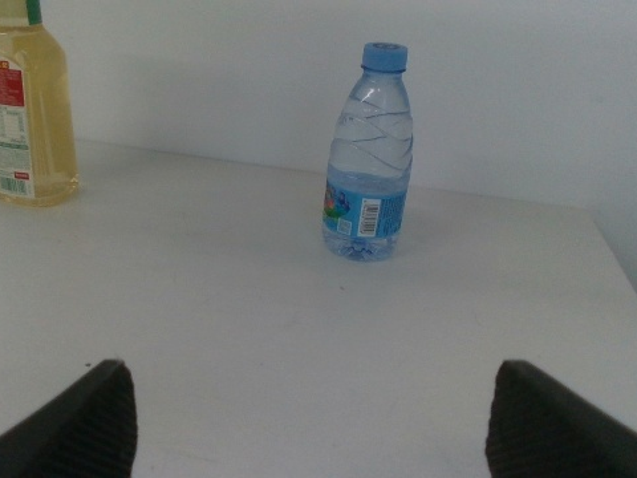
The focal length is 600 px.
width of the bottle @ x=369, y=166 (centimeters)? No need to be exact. Around 6 centimeters.
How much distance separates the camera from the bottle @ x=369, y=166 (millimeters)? Around 454 millimeters.
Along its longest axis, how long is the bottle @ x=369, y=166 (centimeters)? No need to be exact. Around 17 centimeters.
